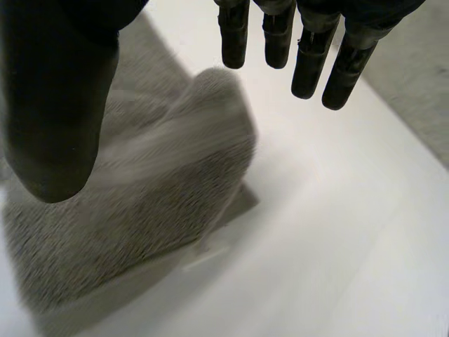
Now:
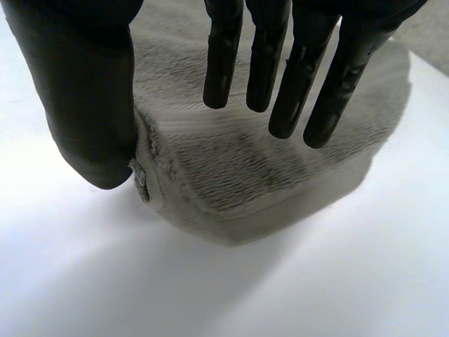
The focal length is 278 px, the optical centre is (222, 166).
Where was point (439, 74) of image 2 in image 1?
[360, 80]
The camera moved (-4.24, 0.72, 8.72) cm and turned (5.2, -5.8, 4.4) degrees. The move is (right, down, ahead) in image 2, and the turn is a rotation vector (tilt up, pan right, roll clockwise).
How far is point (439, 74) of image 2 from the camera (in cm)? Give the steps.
Same point in image 1: (360, 80)
Lens distortion: small
Without the rotation = (360, 80) rotated by (-5.2, 5.8, -4.4) degrees = (386, 91)
Parallax in x = 386 − 439 = -53 px
Pixels from centre = 386 − 222 = 164 px
Depth = (focal length × move right − pixels from centre × move ahead) ÷ parallax = (278 × (-4.24) − 164 × 8.72) ÷ (-53) = (-1178.72 − 1430.08) ÷ (-53) = -2608.8 ÷ (-53) = 49.2 cm
